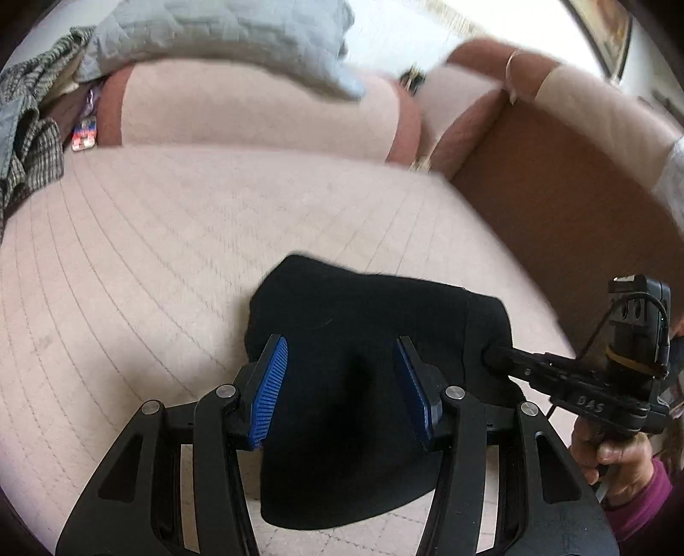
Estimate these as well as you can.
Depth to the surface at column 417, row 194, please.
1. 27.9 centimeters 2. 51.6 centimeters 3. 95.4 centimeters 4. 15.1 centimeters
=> 2
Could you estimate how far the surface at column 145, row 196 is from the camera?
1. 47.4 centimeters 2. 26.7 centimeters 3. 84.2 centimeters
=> 2
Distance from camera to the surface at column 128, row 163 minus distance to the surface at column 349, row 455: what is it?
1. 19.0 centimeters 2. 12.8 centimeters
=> 1
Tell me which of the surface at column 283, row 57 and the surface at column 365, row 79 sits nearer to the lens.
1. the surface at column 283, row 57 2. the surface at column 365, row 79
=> 1
